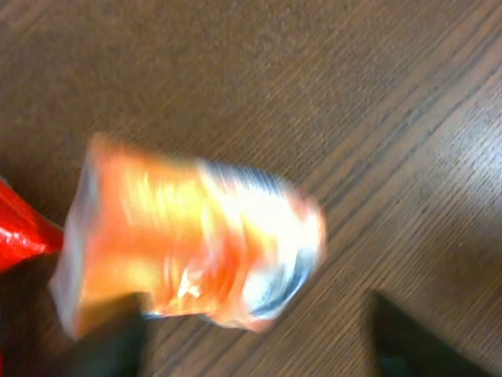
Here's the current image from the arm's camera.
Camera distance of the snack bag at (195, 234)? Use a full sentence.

The picture puts the snack bag at (195, 234) at a depth of 11.9 cm.

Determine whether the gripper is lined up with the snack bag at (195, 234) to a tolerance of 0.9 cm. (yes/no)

no

